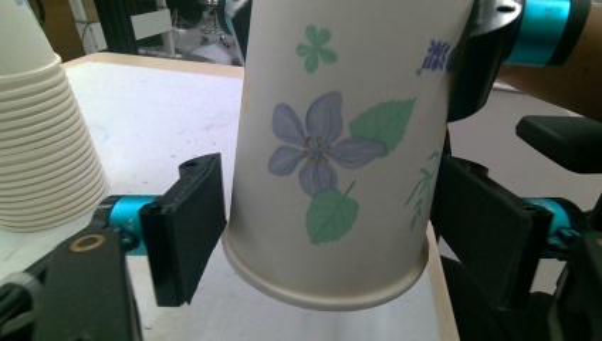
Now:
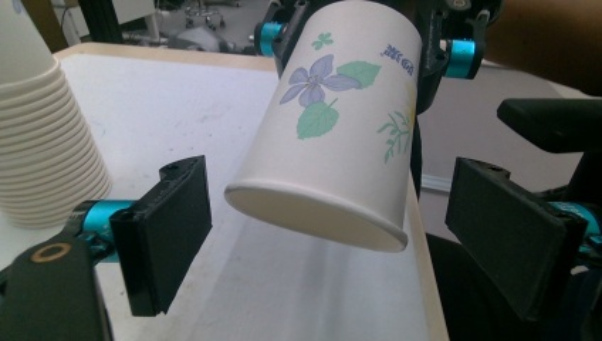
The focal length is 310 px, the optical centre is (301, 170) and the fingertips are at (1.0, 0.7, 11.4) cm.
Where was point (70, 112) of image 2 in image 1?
[68, 110]
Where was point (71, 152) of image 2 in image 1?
[69, 151]
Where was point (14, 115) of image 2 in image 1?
[9, 109]
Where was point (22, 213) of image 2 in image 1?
[11, 215]
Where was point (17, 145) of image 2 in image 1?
[10, 141]
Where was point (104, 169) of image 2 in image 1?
[101, 173]
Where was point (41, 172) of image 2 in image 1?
[36, 170]
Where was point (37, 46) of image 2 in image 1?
[37, 39]
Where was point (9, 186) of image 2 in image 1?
[2, 185]
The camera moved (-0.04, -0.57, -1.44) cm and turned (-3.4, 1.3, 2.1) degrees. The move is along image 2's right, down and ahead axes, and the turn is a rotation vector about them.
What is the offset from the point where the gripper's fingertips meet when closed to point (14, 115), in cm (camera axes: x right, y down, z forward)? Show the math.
In image 1: (9, 109)
Lens distortion: small
Corrected for the turn = (9, 109) rotated by (3.4, -1.3, -2.1) degrees = (-11, 99)
Shift in x = -11 - 14 = -25 px
Pixels from centre = -11 - 301 = -312 px
Depth = (focal length * move right - pixels from centre * move ahead) / shift = (310 * (-0.04) - (-312) * (-1.44)) / (-25) = (-12.4 - 449.28) / (-25) = -461.68 / (-25) = 18.5 cm
Right of the camera ~ -17.3 cm
Down from the camera ~ -3.3 cm
Offset = (right, down, depth) - fingertips = (-17.3, -3.3, 18.5) - (1.0, 0.7, 11.4) = (-18.3, -4.0, 7.1) cm
Between the fingers? no
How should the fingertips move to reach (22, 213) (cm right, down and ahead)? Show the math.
In image 1: (11, 215)
Lens distortion: small
Corrected for the turn = (11, 215) rotated by (3.4, -1.3, -2.1) degrees = (1, 208)
Shift in x = 1 - 22 = -21 px
Pixels from centre = 1 - 301 = -300 px
Depth = (focal length * move right - pixels from centre * move ahead) / shift = (310 * (-0.04) - (-300) * (-1.44)) / (-21) = (-12.4 - 432) / (-21) = -444.4 / (-21) = 21.2 cm
Right of the camera ~ -19.4 cm
Down from the camera ~ 3.0 cm
Offset = (right, down, depth) - fingertips = (-19.4, 3.0, 21.2) - (1.0, 0.7, 11.4) = (-20.4, 2.3, 9.8) cm
Between the fingers? no
